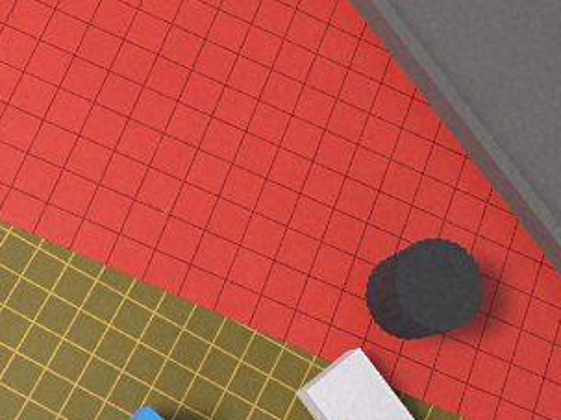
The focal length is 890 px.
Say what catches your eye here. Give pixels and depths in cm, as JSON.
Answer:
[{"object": "cap", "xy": [424, 289], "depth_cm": 26.1}]

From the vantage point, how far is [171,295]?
268 millimetres

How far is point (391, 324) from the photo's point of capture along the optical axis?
10.72 inches

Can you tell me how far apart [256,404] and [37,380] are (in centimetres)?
6.5

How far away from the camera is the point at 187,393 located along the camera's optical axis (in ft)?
0.860

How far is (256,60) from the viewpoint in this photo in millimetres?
294

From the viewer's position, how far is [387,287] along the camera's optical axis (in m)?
0.264

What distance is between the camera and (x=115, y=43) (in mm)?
283

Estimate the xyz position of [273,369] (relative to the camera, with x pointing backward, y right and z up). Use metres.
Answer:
(-0.270, -0.002, -0.049)

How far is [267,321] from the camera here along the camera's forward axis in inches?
10.75

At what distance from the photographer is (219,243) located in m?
0.275

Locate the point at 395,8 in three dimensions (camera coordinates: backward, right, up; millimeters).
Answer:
(-307, 38, 68)
